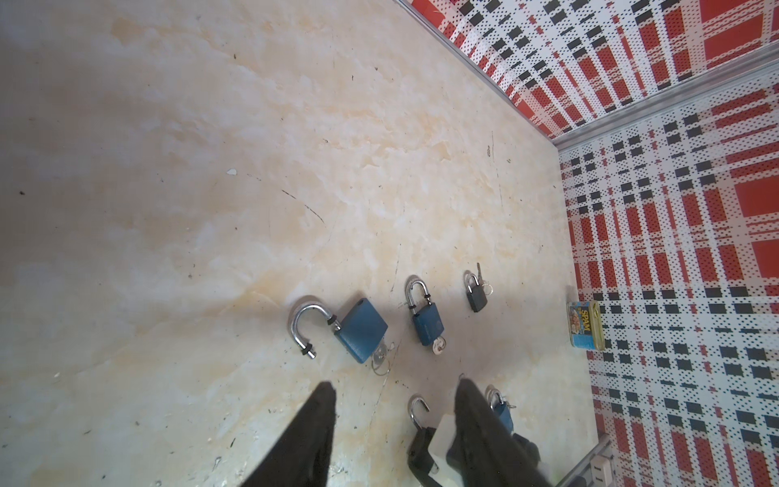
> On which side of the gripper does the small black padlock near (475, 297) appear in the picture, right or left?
right
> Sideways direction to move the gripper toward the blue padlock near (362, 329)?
left
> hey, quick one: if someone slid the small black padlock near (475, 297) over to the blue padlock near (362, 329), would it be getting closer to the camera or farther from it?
closer
